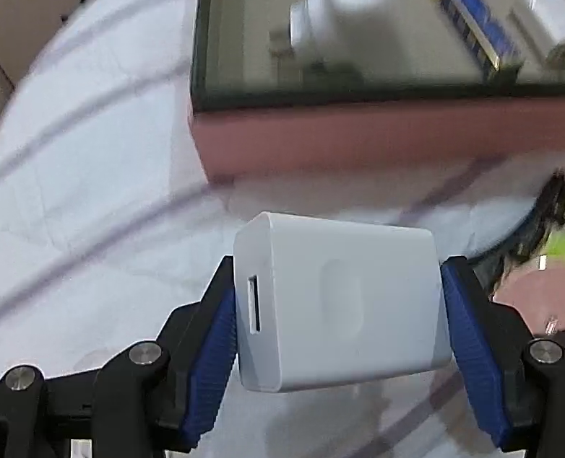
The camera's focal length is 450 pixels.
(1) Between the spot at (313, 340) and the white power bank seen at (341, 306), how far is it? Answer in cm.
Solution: Roughly 1.0cm in a straight line.
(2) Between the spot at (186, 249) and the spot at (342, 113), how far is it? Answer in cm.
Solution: Roughly 8.4cm in a straight line.
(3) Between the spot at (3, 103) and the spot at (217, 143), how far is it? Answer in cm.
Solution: Roughly 110.5cm in a straight line.
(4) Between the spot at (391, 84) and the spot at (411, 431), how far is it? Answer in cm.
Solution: Roughly 13.3cm in a straight line.
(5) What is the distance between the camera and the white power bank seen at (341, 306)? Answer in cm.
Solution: The white power bank seen at (341, 306) sits about 10.0cm away.
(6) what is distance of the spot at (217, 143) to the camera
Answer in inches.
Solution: Estimated at 6.8in.
